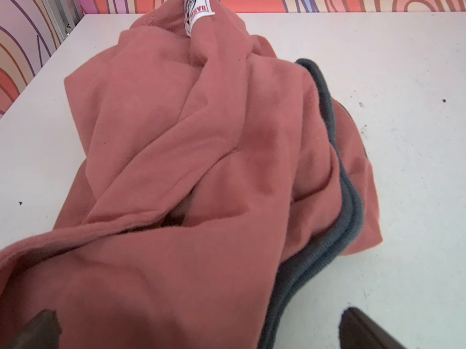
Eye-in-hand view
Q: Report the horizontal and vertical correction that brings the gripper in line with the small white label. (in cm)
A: Right by 0.2 cm, then up by 9.1 cm.
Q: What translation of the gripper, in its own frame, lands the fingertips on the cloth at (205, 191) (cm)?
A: Right by 0.5 cm, then up by 1.0 cm, then forward by 6.3 cm.
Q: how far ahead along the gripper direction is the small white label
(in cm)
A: Roughly 15.5 cm.
